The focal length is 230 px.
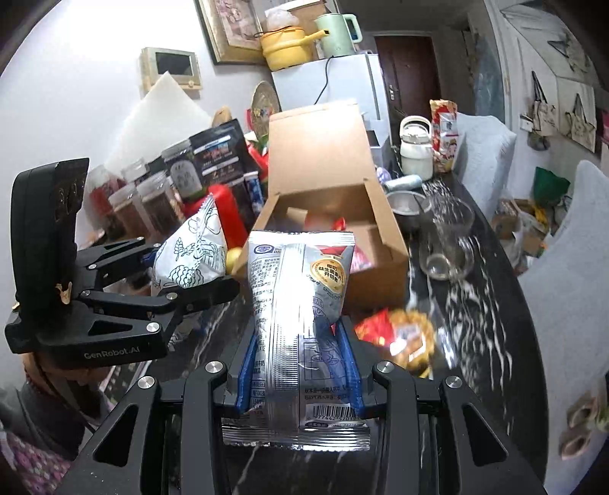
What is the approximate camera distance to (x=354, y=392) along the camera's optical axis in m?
0.07

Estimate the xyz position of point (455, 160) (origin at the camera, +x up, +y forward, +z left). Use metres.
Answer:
(0.348, 0.634, -0.545)

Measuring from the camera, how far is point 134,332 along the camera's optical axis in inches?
3.43

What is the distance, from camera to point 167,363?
317 mm

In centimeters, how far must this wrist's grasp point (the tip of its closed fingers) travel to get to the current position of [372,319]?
14.8

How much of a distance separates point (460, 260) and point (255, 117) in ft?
2.27

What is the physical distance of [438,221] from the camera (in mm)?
267

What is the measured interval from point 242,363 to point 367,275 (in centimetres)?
22.1

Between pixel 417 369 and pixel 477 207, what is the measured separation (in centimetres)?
45.7

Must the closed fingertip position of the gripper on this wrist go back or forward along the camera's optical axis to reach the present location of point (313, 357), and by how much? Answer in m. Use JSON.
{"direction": "back", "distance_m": 0.041}

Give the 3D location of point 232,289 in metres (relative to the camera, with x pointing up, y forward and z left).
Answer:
(-0.021, 0.158, 0.047)

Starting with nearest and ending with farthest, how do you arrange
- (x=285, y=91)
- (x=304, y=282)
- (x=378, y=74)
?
(x=304, y=282) < (x=378, y=74) < (x=285, y=91)

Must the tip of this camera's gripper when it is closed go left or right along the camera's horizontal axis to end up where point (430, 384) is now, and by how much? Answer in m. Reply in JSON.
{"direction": "right", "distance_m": 0.048}

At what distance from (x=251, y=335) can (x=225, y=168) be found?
46.7 cm

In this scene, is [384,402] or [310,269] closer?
[384,402]

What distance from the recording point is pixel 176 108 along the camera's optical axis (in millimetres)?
489

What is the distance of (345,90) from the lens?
2.773 ft

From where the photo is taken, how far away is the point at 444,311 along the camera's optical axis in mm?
283

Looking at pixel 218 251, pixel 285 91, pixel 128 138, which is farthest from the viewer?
pixel 285 91

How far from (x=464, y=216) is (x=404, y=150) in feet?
1.26

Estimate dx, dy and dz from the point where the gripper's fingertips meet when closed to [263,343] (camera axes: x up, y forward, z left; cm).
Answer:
(0.2, -3.7, 1.6)

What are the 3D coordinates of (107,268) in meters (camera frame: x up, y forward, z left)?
(-0.007, 0.136, 0.148)

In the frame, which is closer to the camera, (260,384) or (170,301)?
(260,384)

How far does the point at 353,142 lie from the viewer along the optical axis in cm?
45.5

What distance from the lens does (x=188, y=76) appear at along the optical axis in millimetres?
498

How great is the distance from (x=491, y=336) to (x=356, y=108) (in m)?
0.54

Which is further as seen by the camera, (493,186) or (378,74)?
(378,74)
